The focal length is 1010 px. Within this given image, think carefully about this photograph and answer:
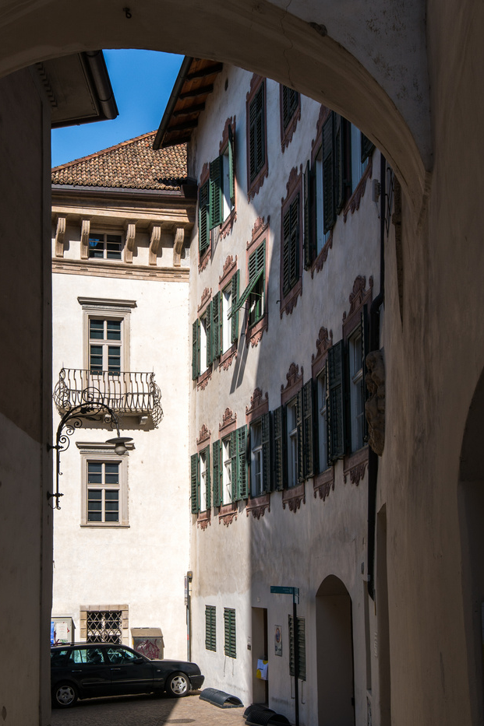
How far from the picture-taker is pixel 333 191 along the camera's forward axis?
48.6ft

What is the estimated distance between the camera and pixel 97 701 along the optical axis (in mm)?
22777

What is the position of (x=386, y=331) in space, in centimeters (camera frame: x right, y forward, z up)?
(140, 981, 31)

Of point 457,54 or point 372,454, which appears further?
point 372,454

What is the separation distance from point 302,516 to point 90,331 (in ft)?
39.9

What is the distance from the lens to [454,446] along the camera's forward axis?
16.5 feet

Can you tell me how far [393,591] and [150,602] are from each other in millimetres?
18637

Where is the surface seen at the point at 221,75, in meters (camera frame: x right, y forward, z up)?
(-0.51, 25.12, 7.21)

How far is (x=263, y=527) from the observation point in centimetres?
1995

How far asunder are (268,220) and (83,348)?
28.9ft

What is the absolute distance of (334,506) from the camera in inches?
579

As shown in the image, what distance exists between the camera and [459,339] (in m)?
4.82

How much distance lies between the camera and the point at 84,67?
1190cm

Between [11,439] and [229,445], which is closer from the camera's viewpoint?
[11,439]

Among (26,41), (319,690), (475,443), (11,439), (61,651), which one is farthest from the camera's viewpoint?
(61,651)

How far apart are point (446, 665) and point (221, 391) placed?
18446mm

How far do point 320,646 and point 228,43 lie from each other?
1107cm

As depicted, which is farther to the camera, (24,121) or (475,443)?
(24,121)

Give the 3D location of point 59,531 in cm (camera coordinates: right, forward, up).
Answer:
(-473, 2613, -438)

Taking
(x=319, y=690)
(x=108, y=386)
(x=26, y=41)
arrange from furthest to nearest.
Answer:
(x=108, y=386) → (x=319, y=690) → (x=26, y=41)

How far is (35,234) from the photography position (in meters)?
12.0

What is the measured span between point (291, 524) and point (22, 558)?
7.77m

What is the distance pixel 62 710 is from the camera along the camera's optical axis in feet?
71.0
